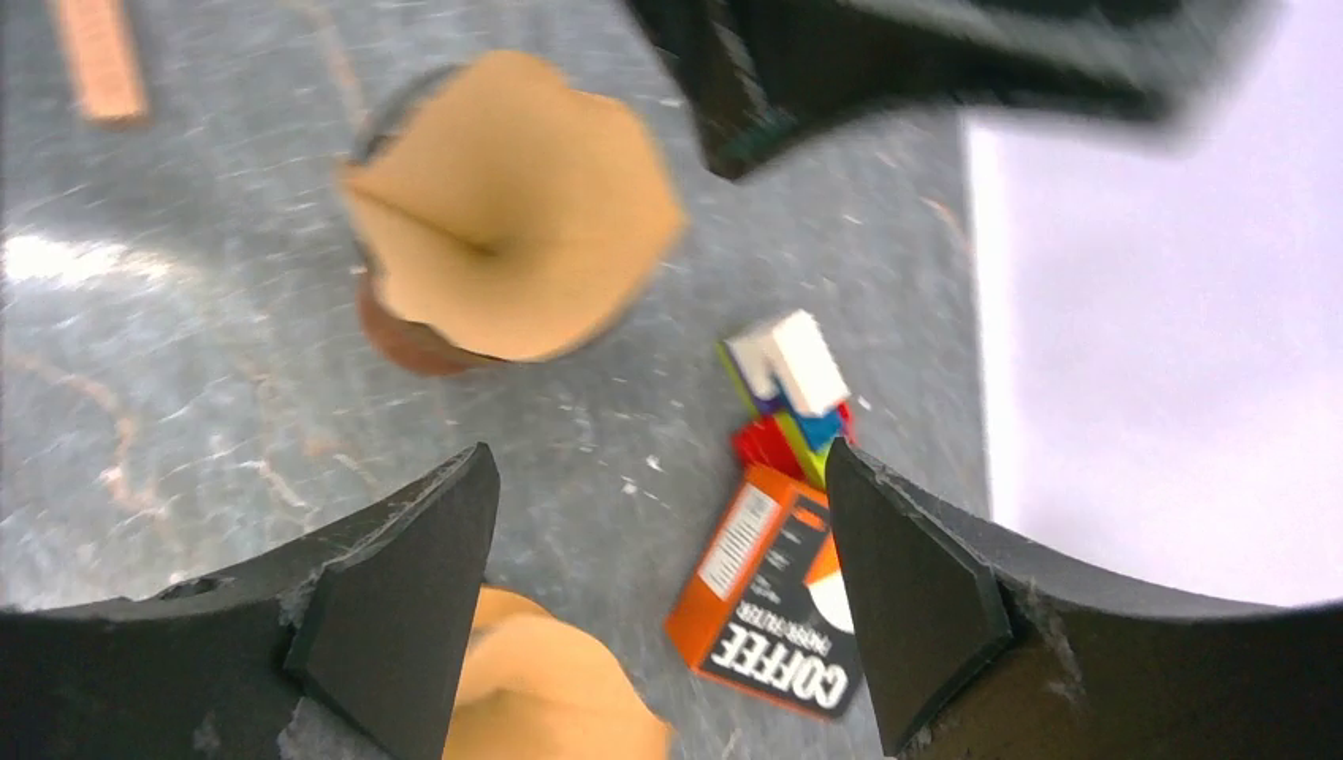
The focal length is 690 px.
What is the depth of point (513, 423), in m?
0.443
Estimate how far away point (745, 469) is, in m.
0.519
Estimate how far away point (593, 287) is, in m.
0.245
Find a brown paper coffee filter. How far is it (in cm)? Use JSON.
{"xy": [515, 209], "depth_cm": 29.1}
